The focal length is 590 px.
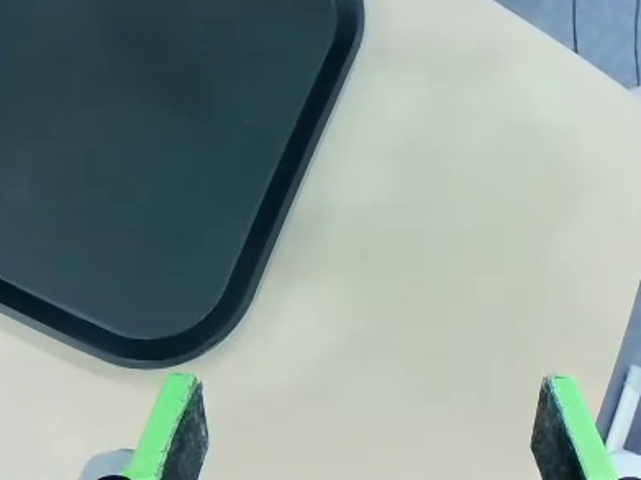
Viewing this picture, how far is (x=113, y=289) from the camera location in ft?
0.98

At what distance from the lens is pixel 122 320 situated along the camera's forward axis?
300mm

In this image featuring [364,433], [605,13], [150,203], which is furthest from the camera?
[605,13]

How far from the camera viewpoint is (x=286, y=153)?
323 millimetres

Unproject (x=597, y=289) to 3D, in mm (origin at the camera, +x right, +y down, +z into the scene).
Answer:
(189, 35, 373)

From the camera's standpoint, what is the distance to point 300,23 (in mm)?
329

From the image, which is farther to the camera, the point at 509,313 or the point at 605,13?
the point at 605,13

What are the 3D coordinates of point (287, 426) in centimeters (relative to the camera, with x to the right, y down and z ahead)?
(-2.0, 10.5, 32.1)

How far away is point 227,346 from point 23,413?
12.2 cm

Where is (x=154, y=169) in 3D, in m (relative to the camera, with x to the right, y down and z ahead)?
(-0.089, -0.037, 0.307)

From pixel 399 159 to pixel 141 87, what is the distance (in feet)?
0.50

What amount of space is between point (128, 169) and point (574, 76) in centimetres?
30.1

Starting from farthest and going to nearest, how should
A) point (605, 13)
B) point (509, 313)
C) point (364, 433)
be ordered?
1. point (605, 13)
2. point (509, 313)
3. point (364, 433)

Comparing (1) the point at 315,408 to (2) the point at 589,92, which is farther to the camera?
(2) the point at 589,92

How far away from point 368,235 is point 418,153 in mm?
59

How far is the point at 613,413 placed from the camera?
1.35 meters

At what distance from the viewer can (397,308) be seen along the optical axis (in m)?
0.34

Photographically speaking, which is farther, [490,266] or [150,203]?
[490,266]

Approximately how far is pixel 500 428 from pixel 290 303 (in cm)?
15.8

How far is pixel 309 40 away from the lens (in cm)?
33.0

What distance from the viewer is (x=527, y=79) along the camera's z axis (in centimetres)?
36.8

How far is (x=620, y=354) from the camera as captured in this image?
4.479 feet

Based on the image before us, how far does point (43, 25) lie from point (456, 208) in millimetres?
267
